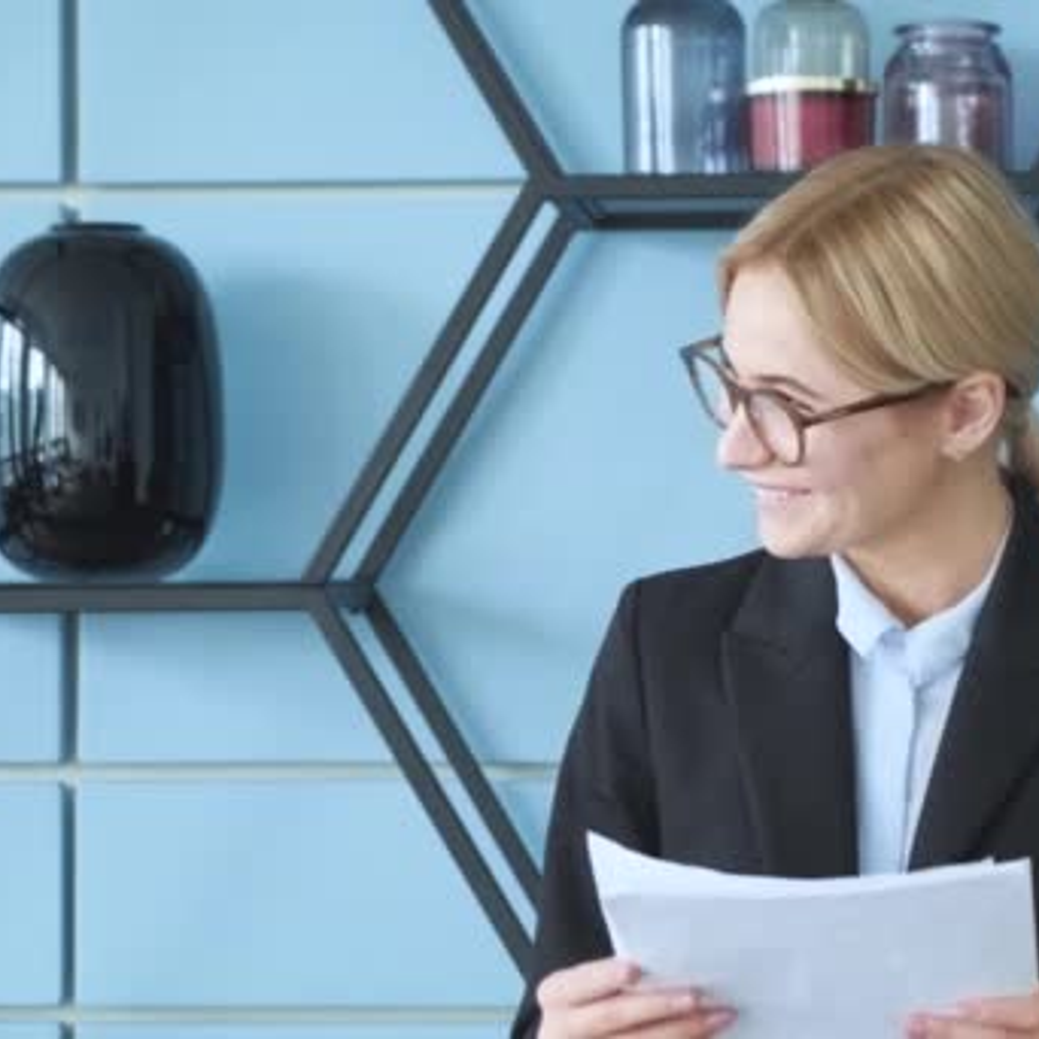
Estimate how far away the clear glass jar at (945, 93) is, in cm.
230.3
